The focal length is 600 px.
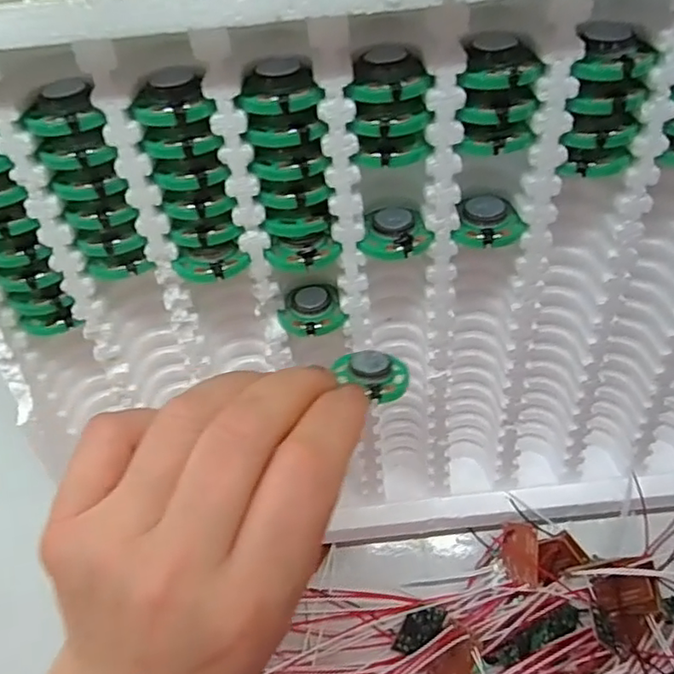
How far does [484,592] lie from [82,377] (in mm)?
217

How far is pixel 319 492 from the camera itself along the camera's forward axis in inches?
6.35

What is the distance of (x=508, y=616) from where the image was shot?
29.1 cm

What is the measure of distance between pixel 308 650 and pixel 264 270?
0.647ft

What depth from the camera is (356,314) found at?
0.23 meters

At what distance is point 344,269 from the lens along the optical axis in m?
0.22

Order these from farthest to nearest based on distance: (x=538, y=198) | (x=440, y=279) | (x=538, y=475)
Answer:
(x=538, y=475) → (x=440, y=279) → (x=538, y=198)

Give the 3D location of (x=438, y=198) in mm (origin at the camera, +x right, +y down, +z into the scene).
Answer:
(34, -46, 198)

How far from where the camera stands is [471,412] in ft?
0.97

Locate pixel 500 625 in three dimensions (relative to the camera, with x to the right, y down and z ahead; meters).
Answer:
(0.079, 0.139, 0.290)

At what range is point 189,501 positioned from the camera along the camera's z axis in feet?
0.53

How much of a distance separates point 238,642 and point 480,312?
0.525ft

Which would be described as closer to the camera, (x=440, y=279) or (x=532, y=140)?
(x=532, y=140)

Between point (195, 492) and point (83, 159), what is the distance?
106 mm

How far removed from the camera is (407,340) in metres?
0.27

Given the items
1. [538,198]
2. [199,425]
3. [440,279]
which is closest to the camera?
[199,425]

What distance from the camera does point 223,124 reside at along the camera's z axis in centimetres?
17.9

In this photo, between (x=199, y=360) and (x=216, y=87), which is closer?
(x=216, y=87)

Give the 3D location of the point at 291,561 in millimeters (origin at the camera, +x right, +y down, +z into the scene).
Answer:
(-12, 59, 157)

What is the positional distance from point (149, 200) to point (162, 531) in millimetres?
103

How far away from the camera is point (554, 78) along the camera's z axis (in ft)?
0.57

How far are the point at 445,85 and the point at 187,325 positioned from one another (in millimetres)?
126

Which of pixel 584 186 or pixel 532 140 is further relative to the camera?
pixel 584 186
